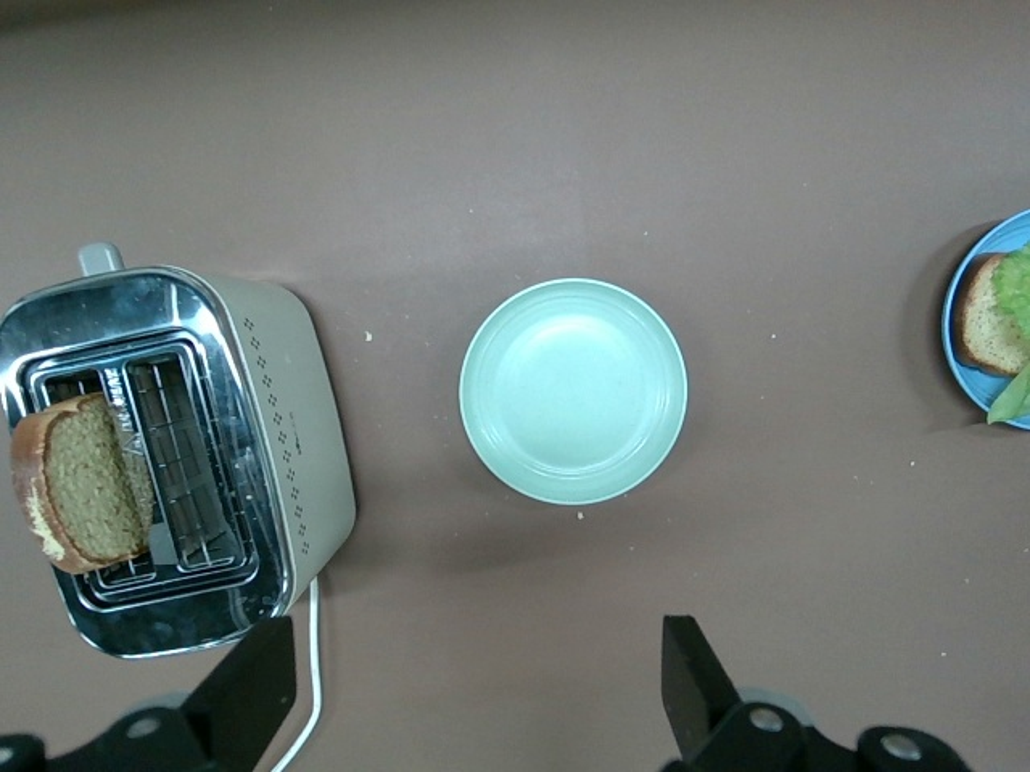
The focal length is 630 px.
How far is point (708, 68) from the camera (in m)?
0.54
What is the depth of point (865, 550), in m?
0.58
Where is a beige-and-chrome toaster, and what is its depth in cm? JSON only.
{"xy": [298, 433], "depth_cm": 45.1}
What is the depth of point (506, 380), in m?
0.56
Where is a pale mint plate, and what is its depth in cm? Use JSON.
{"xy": [573, 391], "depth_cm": 56.0}
